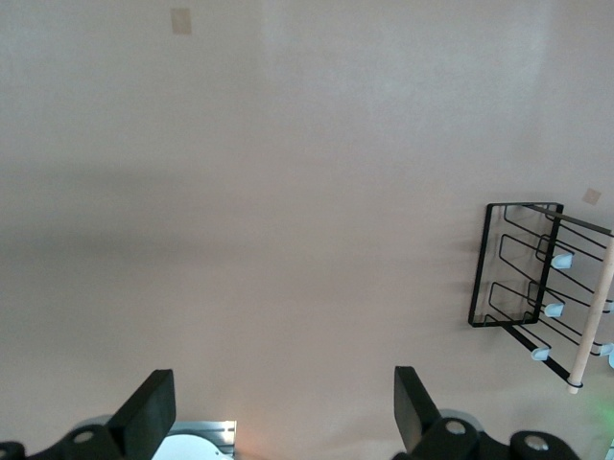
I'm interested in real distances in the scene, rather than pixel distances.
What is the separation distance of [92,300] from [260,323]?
263mm

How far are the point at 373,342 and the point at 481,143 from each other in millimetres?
375

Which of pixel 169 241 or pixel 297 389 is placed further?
pixel 297 389

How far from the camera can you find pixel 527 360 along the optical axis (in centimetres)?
71.4

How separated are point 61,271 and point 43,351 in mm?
145

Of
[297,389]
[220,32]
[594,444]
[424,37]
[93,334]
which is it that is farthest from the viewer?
[594,444]

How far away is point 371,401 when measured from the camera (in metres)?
0.696

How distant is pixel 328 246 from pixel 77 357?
0.446 meters

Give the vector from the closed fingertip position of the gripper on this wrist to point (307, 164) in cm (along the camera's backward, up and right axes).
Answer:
(-38.4, 16.5, 0.7)

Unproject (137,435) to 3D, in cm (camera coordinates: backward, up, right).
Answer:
(-11.8, -6.5, -5.5)

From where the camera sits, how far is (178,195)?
540 millimetres

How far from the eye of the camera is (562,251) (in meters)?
0.648

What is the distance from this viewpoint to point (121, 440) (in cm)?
11.1

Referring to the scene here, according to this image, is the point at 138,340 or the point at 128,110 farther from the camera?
the point at 138,340

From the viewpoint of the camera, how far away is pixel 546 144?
1.915ft

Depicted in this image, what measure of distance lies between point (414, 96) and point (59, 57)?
47.7 cm

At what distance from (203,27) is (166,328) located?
1.473 ft

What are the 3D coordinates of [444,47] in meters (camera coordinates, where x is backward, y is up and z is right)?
(-0.521, 0.264, 0.190)

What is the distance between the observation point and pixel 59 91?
1.577ft

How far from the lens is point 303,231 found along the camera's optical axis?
0.579m

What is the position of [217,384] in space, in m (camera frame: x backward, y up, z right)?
(-0.645, -0.263, -0.161)

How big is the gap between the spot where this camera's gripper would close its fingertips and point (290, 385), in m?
0.542

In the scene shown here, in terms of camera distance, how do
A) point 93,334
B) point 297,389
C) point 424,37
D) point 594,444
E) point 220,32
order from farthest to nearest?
point 594,444 → point 297,389 → point 93,334 → point 424,37 → point 220,32

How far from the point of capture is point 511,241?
62.9 cm

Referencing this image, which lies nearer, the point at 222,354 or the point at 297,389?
the point at 222,354

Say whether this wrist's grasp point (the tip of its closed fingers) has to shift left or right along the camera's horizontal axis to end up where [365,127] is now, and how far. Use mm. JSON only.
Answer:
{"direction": "right", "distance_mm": 91}

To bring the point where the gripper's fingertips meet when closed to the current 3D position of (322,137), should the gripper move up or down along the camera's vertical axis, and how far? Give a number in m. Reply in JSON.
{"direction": "up", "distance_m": 0.203}
